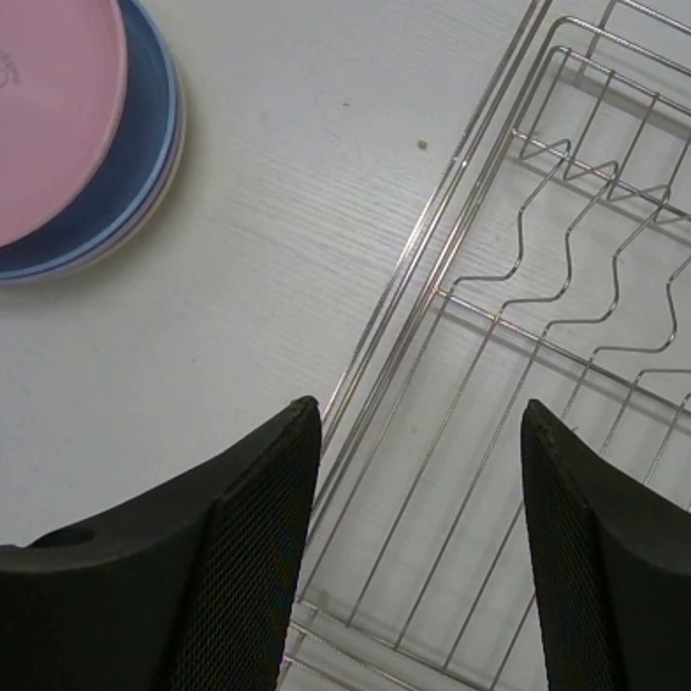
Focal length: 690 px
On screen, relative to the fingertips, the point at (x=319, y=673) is lower.
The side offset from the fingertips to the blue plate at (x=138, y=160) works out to 17.8 cm left.
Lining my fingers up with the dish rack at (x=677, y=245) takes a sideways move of 14.9 cm right.
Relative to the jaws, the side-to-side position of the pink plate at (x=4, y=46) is 25.3 cm left.
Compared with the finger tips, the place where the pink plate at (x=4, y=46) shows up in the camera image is higher.
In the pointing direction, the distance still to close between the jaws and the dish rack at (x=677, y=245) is 23.9 cm.
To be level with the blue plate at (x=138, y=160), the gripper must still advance 25.1 cm.
